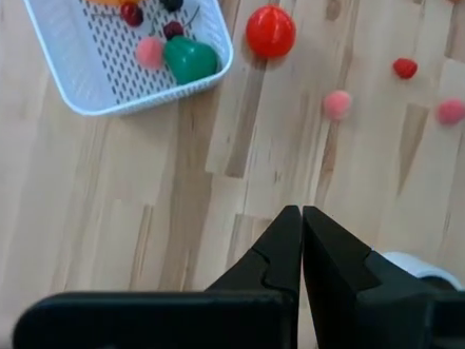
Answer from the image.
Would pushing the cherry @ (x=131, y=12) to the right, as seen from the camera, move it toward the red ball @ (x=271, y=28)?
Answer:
yes
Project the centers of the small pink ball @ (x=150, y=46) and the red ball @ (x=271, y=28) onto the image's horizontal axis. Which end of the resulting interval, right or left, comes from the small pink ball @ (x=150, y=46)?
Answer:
left
